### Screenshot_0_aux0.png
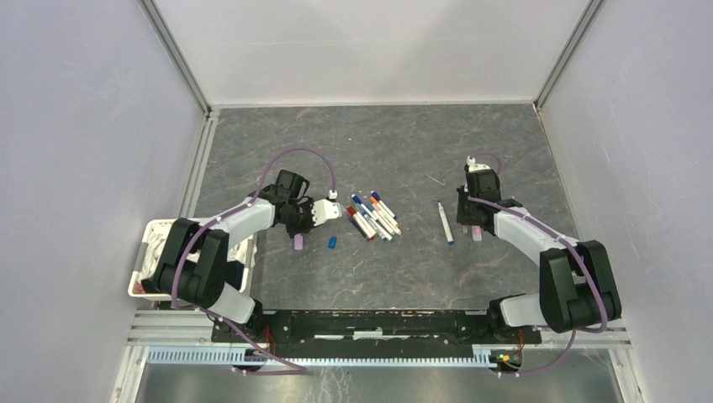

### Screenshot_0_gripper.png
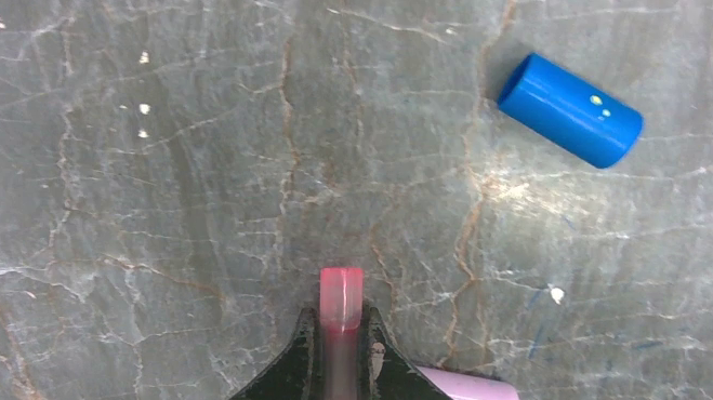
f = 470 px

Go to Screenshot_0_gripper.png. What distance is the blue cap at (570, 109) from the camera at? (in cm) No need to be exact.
11cm, roughly.

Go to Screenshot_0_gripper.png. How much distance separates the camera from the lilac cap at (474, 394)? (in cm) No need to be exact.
15cm, roughly.

